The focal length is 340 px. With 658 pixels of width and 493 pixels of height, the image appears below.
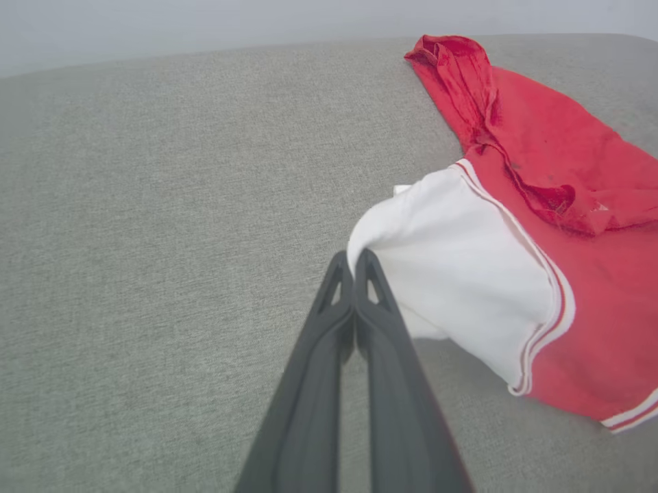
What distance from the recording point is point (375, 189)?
26.7cm

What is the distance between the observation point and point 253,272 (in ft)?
0.77

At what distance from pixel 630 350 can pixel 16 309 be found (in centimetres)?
39.5

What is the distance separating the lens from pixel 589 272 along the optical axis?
21.9cm

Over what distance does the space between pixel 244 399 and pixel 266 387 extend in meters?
0.01

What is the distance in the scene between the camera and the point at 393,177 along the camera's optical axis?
0.27 metres

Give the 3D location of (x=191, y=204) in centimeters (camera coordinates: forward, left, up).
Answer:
(26.1, 10.1, 3.2)

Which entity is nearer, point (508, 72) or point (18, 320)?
point (18, 320)

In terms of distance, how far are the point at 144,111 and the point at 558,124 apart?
0.39 meters

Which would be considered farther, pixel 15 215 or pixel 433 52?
pixel 433 52

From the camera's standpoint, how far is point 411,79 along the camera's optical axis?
0.35m

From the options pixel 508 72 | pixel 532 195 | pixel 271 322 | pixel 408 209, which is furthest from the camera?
pixel 508 72

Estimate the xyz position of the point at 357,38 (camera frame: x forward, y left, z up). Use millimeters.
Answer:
(569, -48, 364)

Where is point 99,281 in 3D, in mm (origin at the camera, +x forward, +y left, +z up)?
(231, 148, -23)

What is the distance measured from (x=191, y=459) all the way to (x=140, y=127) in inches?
10.48

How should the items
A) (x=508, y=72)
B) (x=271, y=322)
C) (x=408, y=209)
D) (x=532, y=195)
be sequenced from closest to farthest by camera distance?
(x=408, y=209) → (x=271, y=322) → (x=532, y=195) → (x=508, y=72)

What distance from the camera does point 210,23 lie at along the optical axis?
0.52 metres

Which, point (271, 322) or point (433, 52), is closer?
point (271, 322)

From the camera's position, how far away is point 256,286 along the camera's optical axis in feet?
0.75

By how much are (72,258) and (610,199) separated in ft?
1.34

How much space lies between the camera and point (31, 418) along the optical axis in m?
0.20

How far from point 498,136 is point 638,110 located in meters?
0.23

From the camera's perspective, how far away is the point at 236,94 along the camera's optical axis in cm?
33.3
